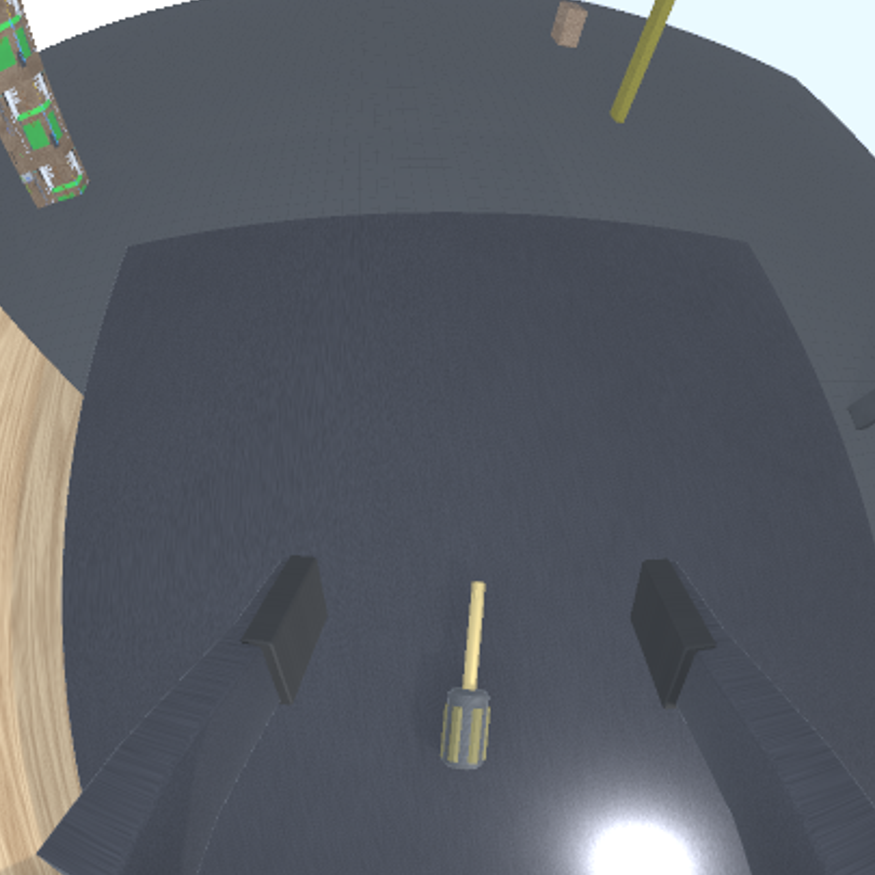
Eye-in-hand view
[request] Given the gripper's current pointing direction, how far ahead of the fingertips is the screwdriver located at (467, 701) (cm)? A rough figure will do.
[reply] 8 cm
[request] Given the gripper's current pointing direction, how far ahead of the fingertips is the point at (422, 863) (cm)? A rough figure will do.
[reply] 1 cm
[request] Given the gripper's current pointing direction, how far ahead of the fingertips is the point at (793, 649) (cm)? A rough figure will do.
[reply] 13 cm
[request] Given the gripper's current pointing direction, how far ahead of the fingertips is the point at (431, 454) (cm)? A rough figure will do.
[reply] 20 cm
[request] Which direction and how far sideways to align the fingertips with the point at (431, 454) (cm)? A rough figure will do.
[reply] 3 cm left
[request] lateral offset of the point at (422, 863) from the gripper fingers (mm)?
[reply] 34 mm left
